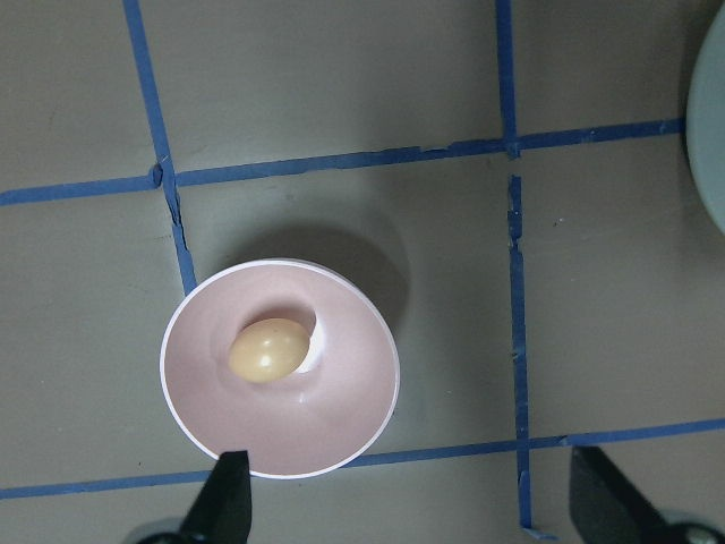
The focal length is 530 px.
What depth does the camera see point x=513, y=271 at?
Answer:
Maybe 386 millimetres.
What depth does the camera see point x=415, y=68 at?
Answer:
Maybe 348 millimetres.
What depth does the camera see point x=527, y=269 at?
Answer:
Maybe 386 millimetres.
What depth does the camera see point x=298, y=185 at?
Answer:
Maybe 368 millimetres.
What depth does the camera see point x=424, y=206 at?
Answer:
Maybe 373 millimetres.
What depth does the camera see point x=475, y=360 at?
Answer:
Maybe 405 millimetres.
